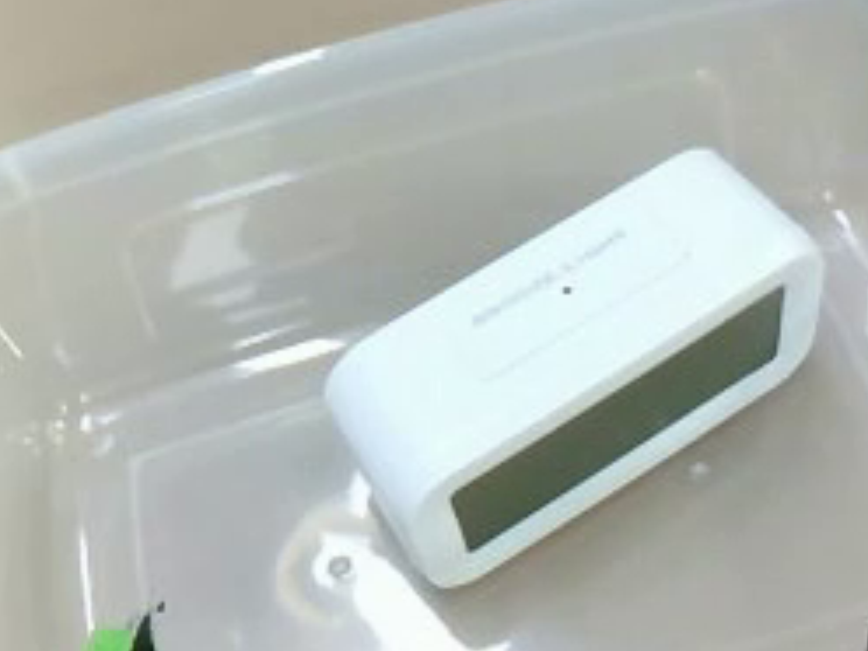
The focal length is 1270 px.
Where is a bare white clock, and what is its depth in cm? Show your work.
Position in the image: (579, 358)
Endpoints: (371, 490), (801, 227)
Size in the image = √((801 − 371)² + (490 − 227)²) = 504 px
Real size ≈ 13.3 cm
Distance = focal length × real size / size in the image = 1270 × 13.3 / 504 = 33.5 cm
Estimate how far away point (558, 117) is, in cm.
37.0
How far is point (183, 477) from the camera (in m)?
0.395
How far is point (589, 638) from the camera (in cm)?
35.1
